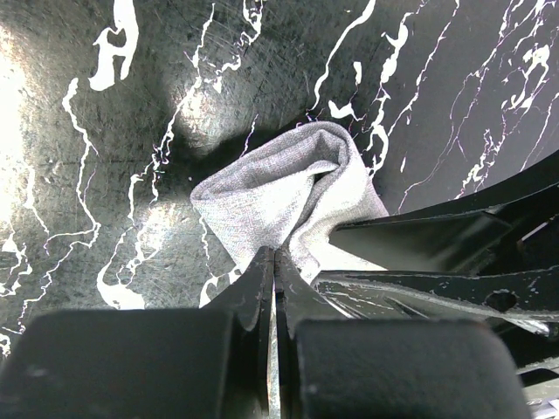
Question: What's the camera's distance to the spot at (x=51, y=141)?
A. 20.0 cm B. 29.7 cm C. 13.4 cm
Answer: C. 13.4 cm

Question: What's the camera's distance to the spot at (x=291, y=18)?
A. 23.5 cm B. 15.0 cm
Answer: B. 15.0 cm

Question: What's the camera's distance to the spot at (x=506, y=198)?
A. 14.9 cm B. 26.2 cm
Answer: A. 14.9 cm

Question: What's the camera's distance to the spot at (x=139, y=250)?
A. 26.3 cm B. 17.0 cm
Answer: B. 17.0 cm

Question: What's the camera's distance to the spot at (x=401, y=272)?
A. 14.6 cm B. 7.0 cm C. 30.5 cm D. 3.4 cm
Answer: A. 14.6 cm

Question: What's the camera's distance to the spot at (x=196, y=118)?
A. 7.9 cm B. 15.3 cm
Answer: B. 15.3 cm

